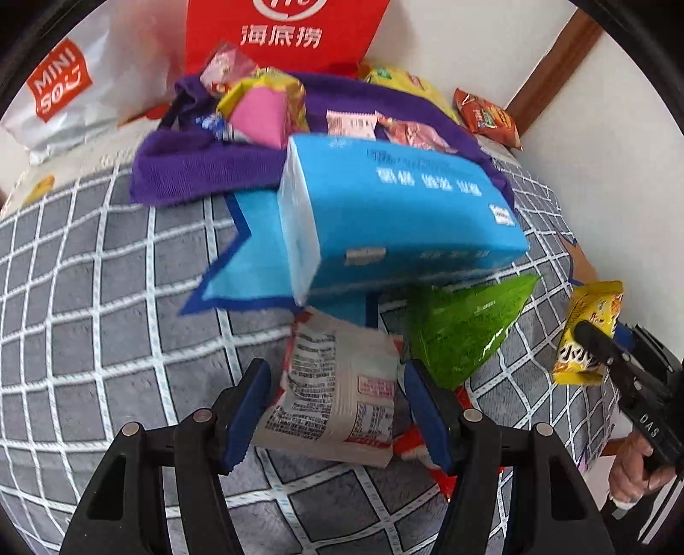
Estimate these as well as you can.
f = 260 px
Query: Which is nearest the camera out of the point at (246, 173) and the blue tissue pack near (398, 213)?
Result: blue tissue pack near (398, 213)
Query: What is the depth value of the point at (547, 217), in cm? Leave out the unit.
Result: 30.2
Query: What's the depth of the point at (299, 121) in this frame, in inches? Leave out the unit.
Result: 7.3
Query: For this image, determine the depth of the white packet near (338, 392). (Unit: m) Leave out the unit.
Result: 0.107
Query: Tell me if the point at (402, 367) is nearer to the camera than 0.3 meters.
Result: Yes.
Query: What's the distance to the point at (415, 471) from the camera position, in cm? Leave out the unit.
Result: 11.4
